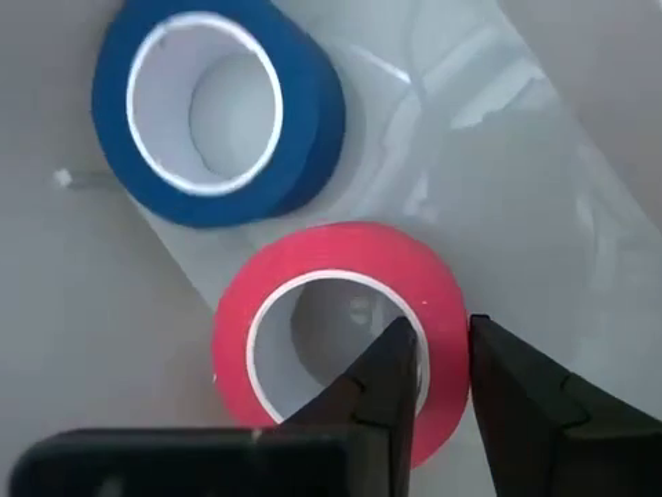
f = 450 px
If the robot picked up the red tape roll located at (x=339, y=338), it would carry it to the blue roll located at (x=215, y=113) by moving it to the left in the frame.
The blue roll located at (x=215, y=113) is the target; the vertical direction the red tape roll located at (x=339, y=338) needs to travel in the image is up.
